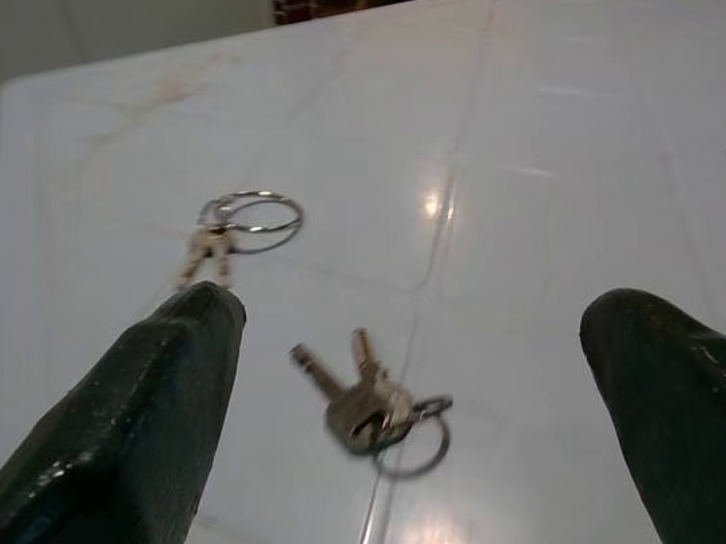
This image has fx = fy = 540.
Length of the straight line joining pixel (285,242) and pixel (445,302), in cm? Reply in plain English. As the crow flies, pixel (285,242) to pixel (445,302) is 8.1 centimetres.
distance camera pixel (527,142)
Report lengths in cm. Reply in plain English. The z-distance from the camera to pixel (527,142) is 31.0 centimetres.
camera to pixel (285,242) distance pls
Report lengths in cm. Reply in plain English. From the lens, pixel (285,242) is about 24.8 centimetres away.
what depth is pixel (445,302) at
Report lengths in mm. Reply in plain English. Along the camera's viewing axis, pixel (445,302) is 212 millimetres out.
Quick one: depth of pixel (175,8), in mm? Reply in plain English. The z-distance from the camera to pixel (175,8) is 854 millimetres.
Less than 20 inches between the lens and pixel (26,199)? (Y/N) Y.
